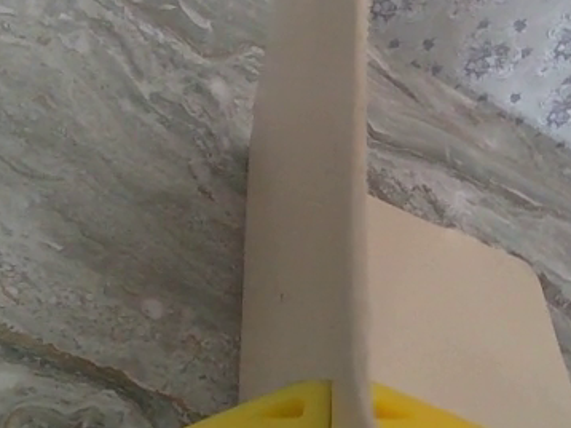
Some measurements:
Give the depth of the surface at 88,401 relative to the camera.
Estimated at 0.262 metres.

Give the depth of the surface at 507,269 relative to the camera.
Estimated at 0.474 metres.

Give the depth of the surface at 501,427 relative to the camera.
Estimated at 0.376 metres.

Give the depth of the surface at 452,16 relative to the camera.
Estimated at 0.568 metres.

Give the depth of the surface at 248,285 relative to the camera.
Estimated at 0.312 metres.

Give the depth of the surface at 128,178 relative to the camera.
Estimated at 0.336 metres.

